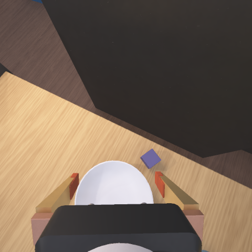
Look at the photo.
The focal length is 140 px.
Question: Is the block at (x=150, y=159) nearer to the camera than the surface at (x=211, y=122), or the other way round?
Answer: The block at (x=150, y=159) is nearer the lens.

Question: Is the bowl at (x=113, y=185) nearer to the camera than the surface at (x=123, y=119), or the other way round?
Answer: The bowl at (x=113, y=185) is nearer the lens.

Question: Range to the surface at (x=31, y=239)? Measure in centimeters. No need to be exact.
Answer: Maybe 34 cm.

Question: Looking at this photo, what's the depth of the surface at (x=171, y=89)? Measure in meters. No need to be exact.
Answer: The camera is 0.68 m from the surface at (x=171, y=89).

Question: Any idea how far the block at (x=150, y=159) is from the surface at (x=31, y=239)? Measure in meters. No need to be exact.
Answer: Just about 0.37 m.

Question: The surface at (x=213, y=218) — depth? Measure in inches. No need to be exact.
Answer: 14 in.

